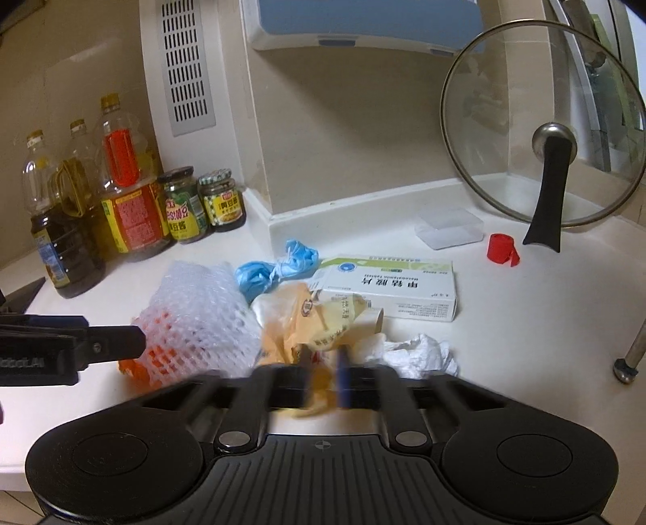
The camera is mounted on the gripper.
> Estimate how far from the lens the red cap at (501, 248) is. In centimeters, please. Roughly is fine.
32cm
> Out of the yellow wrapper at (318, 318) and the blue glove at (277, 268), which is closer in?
the yellow wrapper
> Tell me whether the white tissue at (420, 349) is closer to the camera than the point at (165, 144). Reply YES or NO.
YES
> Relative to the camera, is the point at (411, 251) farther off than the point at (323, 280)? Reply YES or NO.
YES
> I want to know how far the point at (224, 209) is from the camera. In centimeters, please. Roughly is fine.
48cm
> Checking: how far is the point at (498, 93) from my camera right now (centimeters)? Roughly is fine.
40cm
